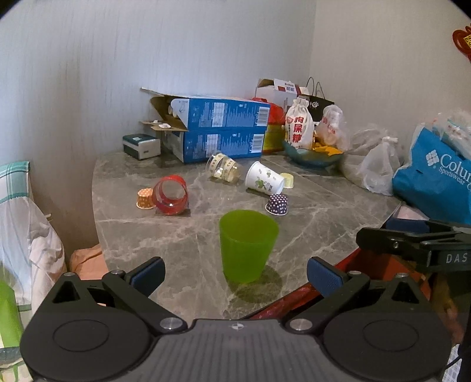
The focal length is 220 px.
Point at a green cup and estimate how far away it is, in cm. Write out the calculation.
Position in the image: (247, 234)
Edges: (249, 210), (249, 282)
Size in pixels = 282 − 210 = 72 px
Physical size ≈ 9.7 cm
Distance = focal length × physical size ÷ size in pixels = 220 × 9.7 ÷ 72 = 29.6 cm
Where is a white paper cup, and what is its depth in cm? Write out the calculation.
Position in the image: (262, 179)
Edges: (247, 172), (283, 185)
Size in pixels = √((283 − 247)² + (185 − 172)²) = 38 px
Physical size ≈ 8.8 cm
Distance = focal length × physical size ÷ size in pixels = 220 × 8.8 ÷ 38 = 50.9 cm
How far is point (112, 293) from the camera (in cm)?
7.3
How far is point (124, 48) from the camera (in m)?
0.540
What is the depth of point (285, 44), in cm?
88.2
